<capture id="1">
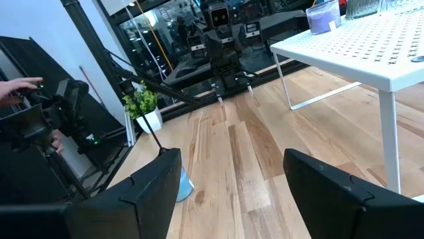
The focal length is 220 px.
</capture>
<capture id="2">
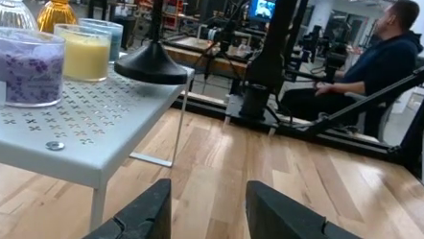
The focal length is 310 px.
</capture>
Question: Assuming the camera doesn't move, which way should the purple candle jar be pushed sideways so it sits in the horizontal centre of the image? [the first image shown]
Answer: Left.

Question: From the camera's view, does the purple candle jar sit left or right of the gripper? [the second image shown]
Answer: Left.

